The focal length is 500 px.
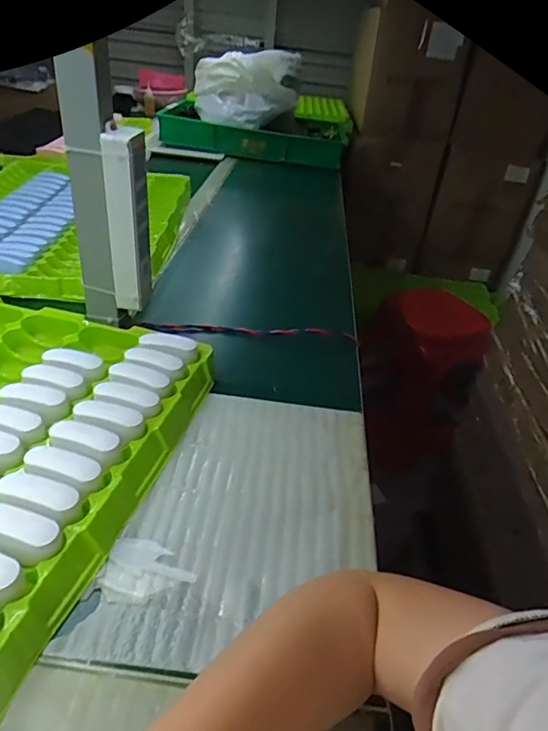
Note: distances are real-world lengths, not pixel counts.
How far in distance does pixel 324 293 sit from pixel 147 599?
141.1 centimetres

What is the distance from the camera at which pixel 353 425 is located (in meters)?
0.53

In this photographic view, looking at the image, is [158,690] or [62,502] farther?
[62,502]

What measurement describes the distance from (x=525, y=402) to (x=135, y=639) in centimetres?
69.0

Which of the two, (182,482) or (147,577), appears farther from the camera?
(182,482)

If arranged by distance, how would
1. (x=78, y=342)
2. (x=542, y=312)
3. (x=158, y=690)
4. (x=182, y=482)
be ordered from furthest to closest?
(x=542, y=312), (x=78, y=342), (x=182, y=482), (x=158, y=690)

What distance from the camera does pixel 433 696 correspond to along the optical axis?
0.21m

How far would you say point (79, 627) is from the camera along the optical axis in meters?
0.33

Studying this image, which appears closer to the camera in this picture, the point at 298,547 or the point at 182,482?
the point at 298,547

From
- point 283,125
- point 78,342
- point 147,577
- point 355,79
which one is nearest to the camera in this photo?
point 147,577

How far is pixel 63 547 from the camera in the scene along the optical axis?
35.5 centimetres

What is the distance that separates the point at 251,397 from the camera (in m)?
0.55

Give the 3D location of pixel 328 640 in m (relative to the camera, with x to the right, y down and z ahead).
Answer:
(0.028, 0.141, 0.255)

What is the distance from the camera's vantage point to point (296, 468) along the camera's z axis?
469 mm

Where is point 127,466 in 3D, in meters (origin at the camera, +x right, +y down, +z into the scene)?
(-0.123, 0.085, 0.420)

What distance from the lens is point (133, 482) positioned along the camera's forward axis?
42.1 centimetres

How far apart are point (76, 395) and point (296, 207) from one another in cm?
124.8

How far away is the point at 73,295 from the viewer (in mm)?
681

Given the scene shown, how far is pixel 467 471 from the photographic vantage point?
103.0cm

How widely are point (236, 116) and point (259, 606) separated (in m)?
1.38

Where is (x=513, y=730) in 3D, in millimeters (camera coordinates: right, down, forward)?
(88, 134, 183)

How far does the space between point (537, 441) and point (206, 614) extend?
1.941 ft

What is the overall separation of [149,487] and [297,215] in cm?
130.5
